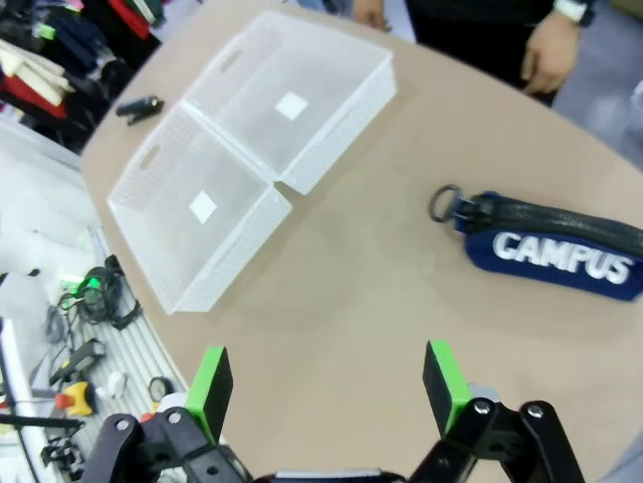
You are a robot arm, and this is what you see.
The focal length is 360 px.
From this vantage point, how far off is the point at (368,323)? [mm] It's 401 millimetres away.
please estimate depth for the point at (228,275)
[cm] 47.3 centimetres from the camera.
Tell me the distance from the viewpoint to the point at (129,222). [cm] Maybe 54.8 centimetres.
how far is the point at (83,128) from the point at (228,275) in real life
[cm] About 257.3 centimetres apart.
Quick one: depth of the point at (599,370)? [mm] About 283 millimetres.
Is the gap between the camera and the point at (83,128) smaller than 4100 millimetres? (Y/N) Y
